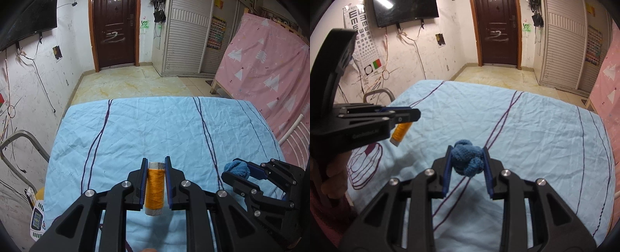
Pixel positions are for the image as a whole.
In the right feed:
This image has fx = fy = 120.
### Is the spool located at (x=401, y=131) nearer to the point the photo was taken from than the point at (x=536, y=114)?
yes

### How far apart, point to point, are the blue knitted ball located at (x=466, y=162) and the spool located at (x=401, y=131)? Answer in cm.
10.9 centimeters

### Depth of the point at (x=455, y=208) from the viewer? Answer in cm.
11.2 centimeters

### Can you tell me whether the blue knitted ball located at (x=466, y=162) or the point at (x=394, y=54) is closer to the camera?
the blue knitted ball located at (x=466, y=162)

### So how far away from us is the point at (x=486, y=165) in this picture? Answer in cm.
8.9 centimeters

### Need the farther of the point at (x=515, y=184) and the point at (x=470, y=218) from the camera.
the point at (x=470, y=218)

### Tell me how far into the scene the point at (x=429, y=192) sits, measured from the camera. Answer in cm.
6.5 centimeters

